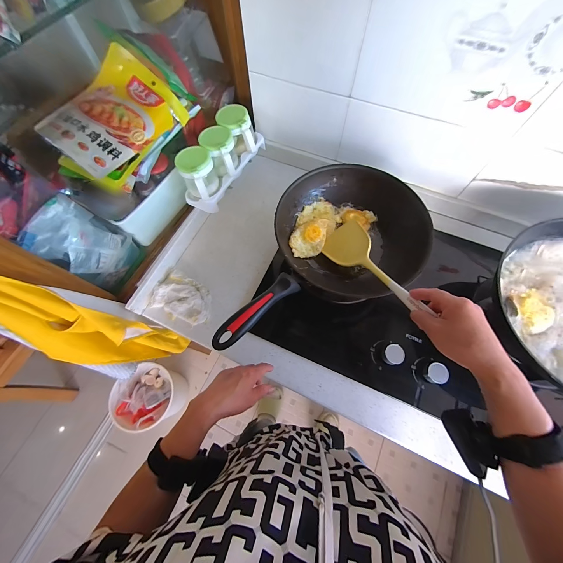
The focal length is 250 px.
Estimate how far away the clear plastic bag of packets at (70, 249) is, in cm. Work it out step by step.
Endpoints: (32, 216), (127, 274)
Real size ≈ 23.1 cm
Size in pixels = sqrt((127 - 32)^2 + (274 - 216)^2) = 111 px
Depth = focal length * real size / size in pixels = 250 * 23.1 / 111 = 52.0 cm
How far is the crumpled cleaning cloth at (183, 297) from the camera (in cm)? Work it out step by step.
Endpoints: (153, 289), (209, 315)
Real size ≈ 14.8 cm
Size in pixels = sqrt((209 - 153)^2 + (315 - 289)^2) = 62 px
Depth = focal length * real size / size in pixels = 250 * 14.8 / 62 = 59.7 cm
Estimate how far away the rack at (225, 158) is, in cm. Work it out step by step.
Endpoints: (250, 116), (185, 201)
Real size ≈ 27.0 cm
Size in pixels = sqrt((250 - 185)^2 + (201 - 116)^2) = 107 px
Depth = focal length * real size / size in pixels = 250 * 27.0 / 107 = 63.1 cm
